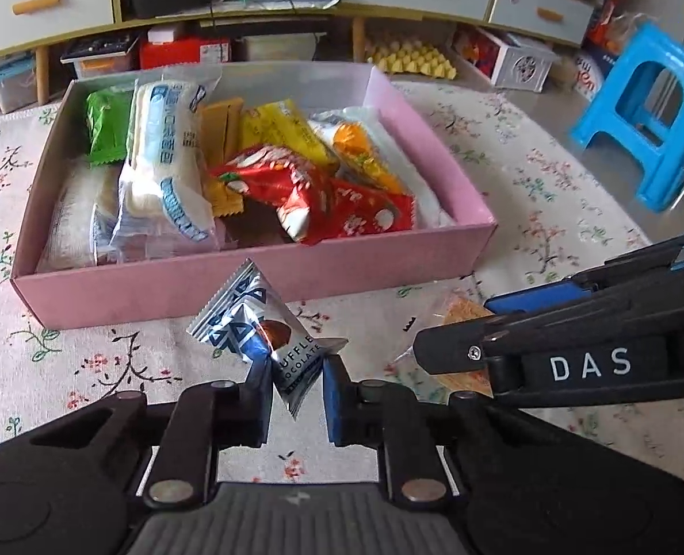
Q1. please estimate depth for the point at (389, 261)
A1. ~22.3 cm

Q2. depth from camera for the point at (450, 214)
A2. ~27.1 cm

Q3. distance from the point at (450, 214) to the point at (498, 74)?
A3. ~122.0 cm

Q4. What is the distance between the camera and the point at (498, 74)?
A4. ~122.4 cm

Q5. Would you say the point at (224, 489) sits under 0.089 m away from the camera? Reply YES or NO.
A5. YES

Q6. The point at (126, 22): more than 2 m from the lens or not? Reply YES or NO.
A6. NO

